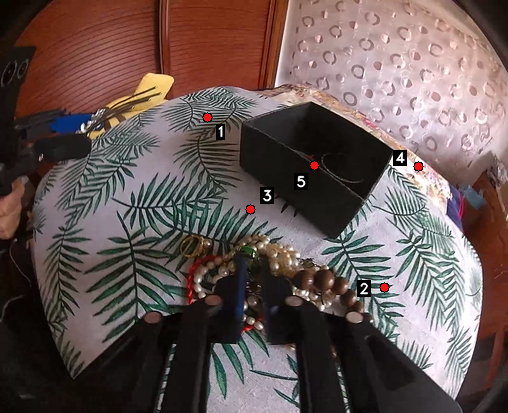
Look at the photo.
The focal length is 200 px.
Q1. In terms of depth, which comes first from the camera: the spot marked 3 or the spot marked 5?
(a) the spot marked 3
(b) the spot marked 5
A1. b

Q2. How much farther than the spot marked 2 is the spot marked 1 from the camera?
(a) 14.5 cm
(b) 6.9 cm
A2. a

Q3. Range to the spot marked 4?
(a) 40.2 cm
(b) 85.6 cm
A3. b

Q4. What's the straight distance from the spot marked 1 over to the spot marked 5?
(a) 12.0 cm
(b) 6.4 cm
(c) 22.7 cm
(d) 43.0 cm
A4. c

